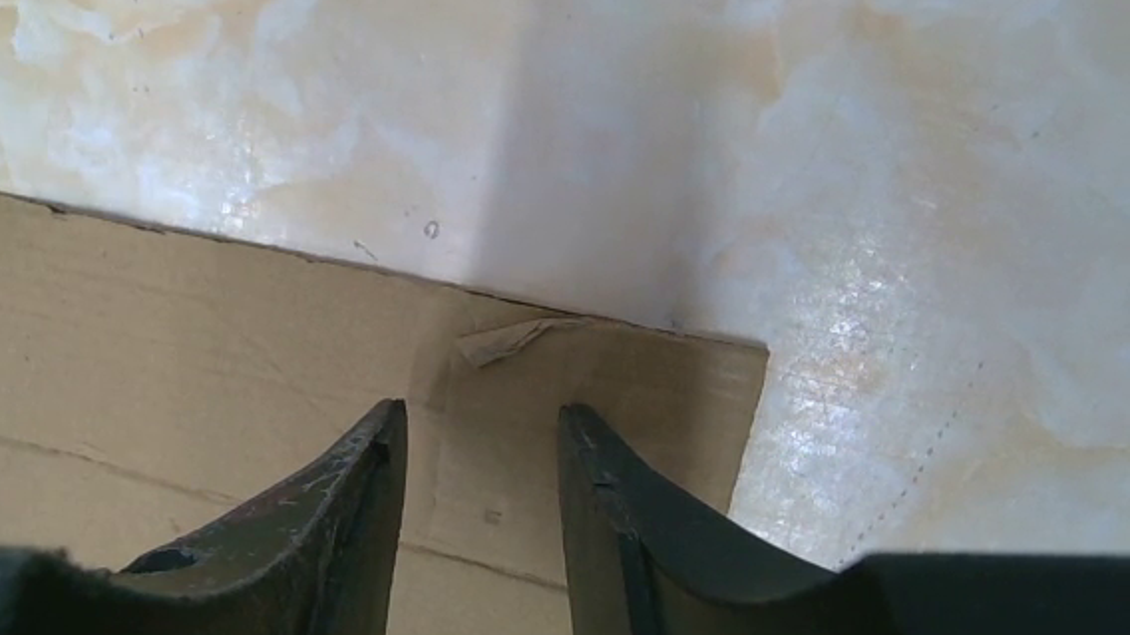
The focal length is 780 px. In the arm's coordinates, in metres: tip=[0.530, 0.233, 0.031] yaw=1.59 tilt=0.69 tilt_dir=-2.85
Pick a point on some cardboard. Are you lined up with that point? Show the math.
Cardboard: pixel (80, 383)
Where the gripper would land if it went straight down: (483, 412)
Gap right in the picture ~ -0.095 m
Gap up in the picture ~ -0.001 m
Picture right, in the arm's axes = (cos(yaw), sin(yaw)) = (cos(1.59), sin(1.59)) = (-0.019, 1.000)
Picture up, in the arm's axes = (-sin(yaw), cos(yaw)) = (-1.000, -0.019)
Move = gap right * picture right + gap up * picture up = -0.095 * (-0.019, 1.000) + (-0.001) * (-1.000, -0.019) = (0.003, -0.095) m
Target = tip + move = (0.530, 0.233) + (0.003, -0.095) = (0.533, 0.138) m
Distance to move = sqrt(0.003**2 + (-0.095)**2) = 0.095 m
Lined up (within 0.02 m)? 0.095 >= 0.02, so no
